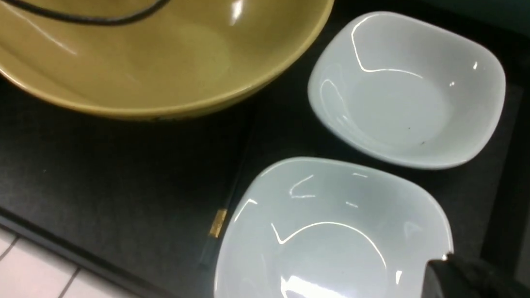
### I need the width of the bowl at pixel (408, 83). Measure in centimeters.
12.9 centimeters

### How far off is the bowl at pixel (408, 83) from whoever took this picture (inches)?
13.3 inches

